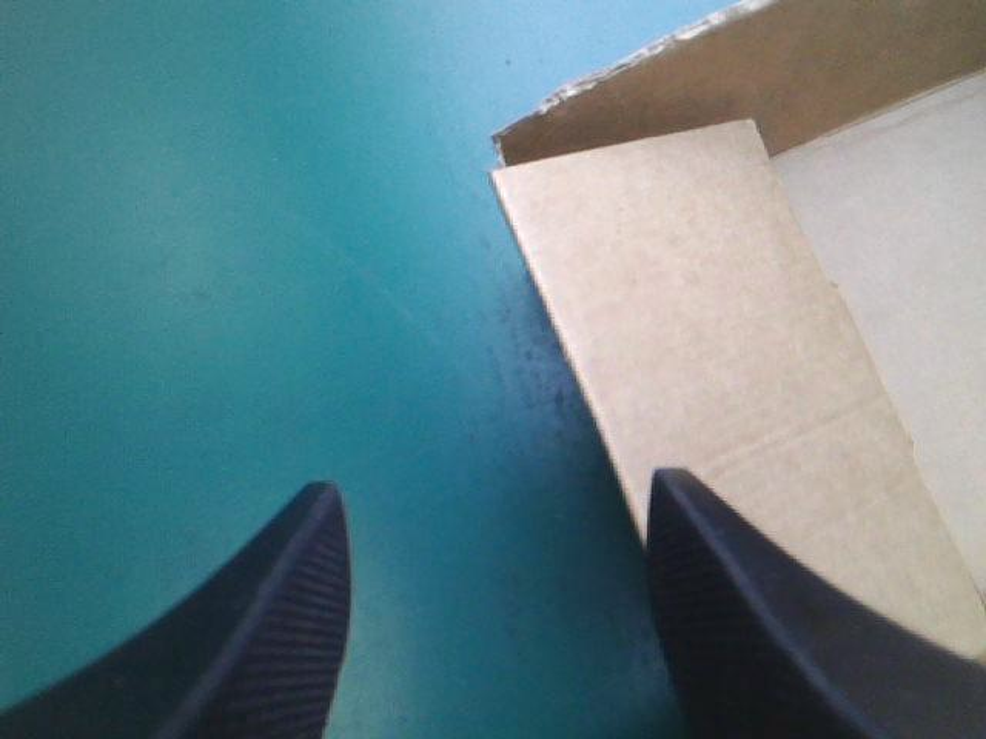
How far forward of the tool tip is the box near (829, 108), along the tool axis? Report lengths in millimeters.
Roughly 174 mm ahead of the tips.
In the gripper's frame, what is the left/right and up/down move toward the box near (829, 108)? Report lengths in millimeters.
Jog 118 mm right and 50 mm up.
